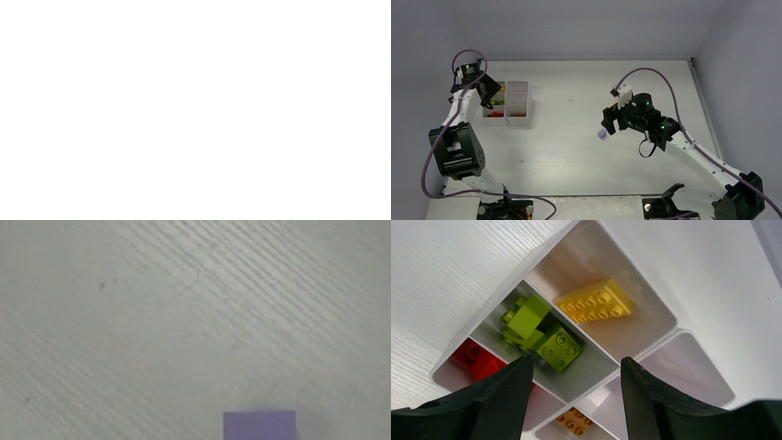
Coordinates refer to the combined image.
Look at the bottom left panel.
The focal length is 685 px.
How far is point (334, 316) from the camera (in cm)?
33.5
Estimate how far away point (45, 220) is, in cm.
35.6
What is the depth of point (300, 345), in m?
0.33
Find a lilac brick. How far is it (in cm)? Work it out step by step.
Location: (260, 437)
Edge pixels: (224, 438), (296, 438)
Span in pixels = 296 - 224 = 72 px
Actual span ≈ 3.1 cm
Distance from the camera = focal length · actual span / span in pixels = 685 · 3.1 / 72 = 29.5 cm
